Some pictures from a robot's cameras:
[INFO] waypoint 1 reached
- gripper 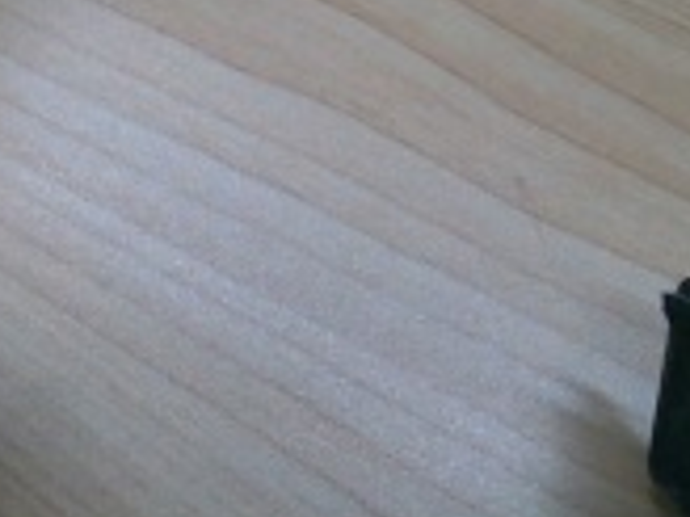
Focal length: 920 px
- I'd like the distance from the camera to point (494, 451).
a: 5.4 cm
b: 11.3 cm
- b
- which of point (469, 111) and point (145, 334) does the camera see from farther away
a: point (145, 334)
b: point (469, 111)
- b
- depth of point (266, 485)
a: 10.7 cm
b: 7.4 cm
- a
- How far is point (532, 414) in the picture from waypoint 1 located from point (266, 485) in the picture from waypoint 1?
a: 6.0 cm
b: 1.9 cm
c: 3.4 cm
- c
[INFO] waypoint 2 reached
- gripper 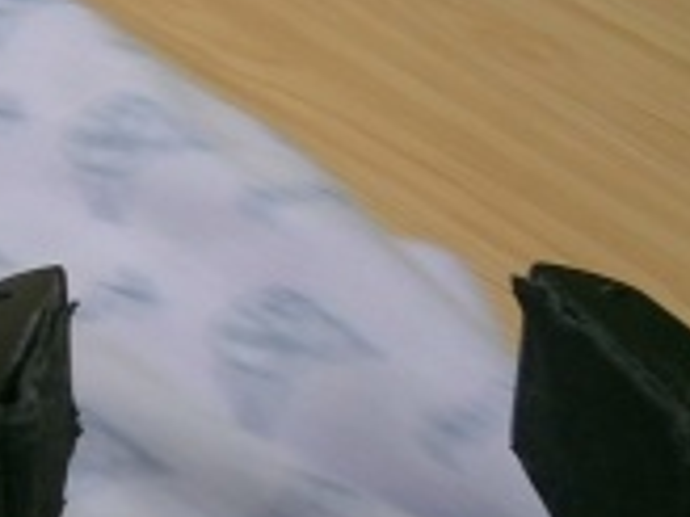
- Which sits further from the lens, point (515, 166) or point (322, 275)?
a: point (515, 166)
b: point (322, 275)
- a
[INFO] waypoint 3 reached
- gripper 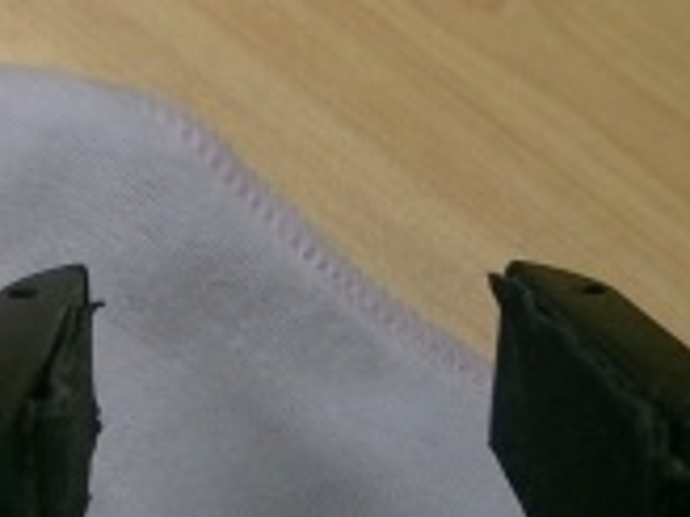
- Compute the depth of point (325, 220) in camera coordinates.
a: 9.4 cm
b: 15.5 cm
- b
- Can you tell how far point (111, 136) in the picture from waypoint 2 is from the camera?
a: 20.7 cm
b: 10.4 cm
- a
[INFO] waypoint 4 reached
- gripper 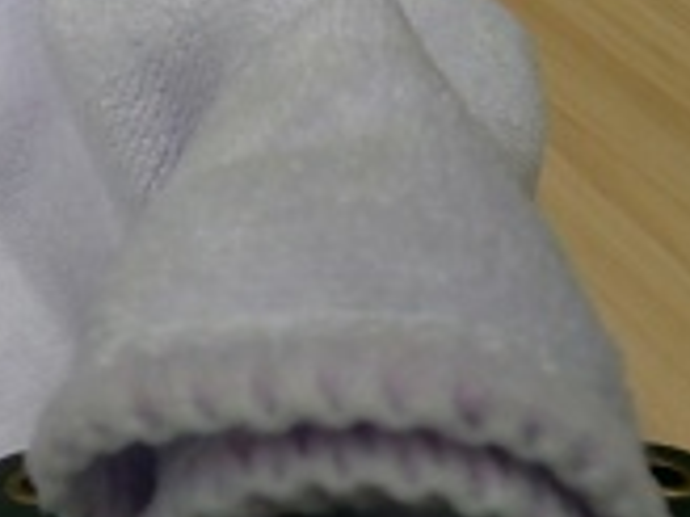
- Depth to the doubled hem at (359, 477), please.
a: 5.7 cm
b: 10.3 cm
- a
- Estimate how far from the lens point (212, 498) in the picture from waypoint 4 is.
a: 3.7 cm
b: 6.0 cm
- b
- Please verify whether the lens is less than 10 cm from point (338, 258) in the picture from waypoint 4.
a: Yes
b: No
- a
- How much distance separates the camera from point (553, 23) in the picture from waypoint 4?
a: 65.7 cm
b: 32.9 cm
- b
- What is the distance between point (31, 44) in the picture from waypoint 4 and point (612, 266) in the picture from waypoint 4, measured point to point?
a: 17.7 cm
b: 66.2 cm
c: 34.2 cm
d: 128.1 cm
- a
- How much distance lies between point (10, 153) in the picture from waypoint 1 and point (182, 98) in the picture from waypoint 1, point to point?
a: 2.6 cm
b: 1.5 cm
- a
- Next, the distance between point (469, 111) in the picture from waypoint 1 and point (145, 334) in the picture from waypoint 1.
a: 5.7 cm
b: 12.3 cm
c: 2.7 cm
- a
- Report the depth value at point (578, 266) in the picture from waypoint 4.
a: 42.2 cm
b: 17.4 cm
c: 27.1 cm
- c
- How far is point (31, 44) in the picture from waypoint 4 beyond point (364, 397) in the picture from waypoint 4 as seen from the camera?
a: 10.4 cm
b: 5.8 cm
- a
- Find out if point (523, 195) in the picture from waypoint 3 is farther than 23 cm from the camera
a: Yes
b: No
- b
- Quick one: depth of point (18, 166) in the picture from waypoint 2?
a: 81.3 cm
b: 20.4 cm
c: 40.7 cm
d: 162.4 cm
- b
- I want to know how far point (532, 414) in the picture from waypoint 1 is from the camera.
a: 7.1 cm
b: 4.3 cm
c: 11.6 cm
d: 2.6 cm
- c
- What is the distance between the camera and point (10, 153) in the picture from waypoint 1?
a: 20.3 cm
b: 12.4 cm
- b
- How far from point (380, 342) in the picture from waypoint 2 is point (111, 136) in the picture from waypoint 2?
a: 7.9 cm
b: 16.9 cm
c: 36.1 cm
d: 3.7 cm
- a
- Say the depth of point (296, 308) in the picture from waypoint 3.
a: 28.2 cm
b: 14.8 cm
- b
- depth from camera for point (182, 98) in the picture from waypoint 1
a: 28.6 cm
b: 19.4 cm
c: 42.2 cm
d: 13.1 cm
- d
